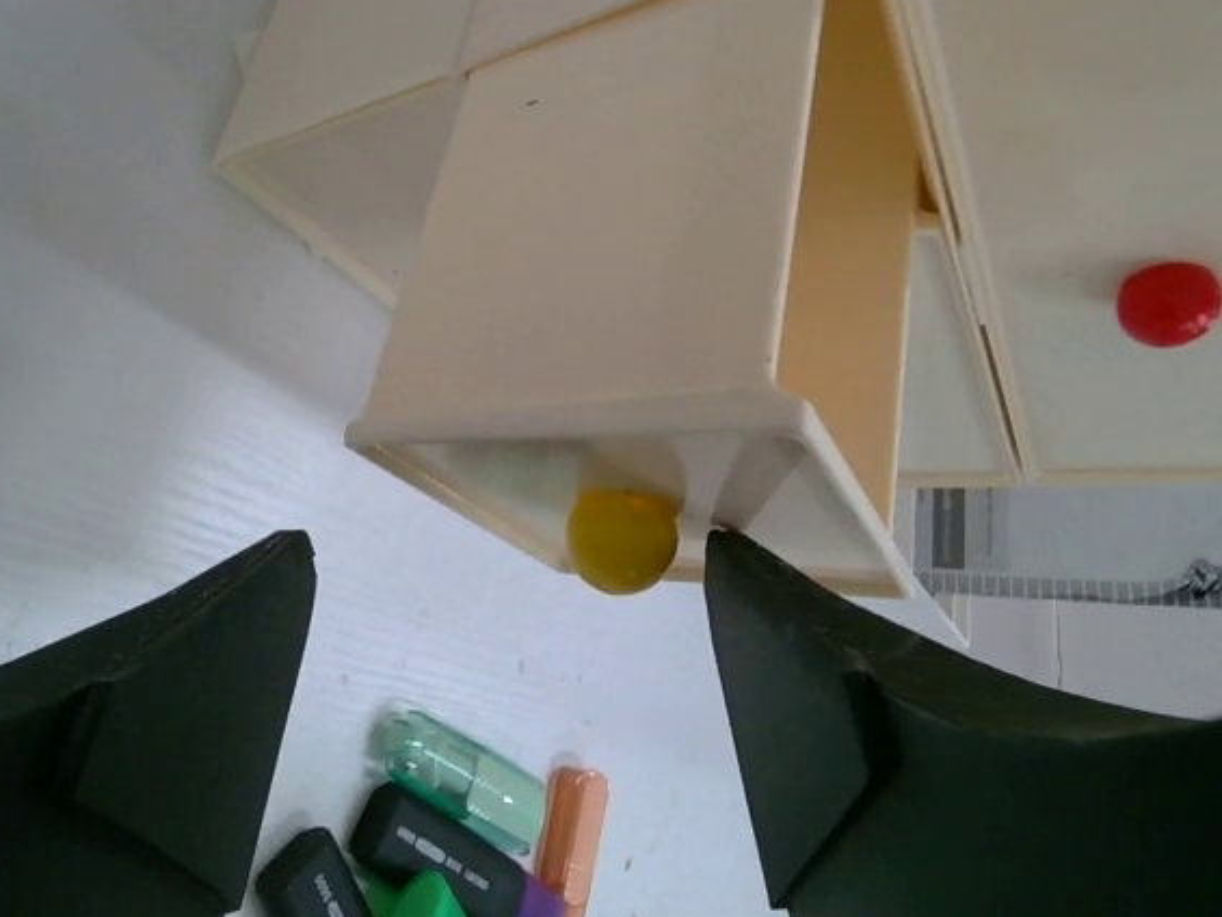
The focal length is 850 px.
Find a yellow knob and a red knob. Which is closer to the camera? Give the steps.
Yellow knob: pixel (623, 530), depth ≈ 13.7 cm
Red knob: pixel (1166, 301), depth ≈ 18.0 cm
Depths: 13.7 < 18.0
Closer: yellow knob
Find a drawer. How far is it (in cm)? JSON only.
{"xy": [652, 301], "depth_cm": 11.5}
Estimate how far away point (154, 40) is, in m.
0.201
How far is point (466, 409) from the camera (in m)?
0.126
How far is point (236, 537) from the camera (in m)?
0.216
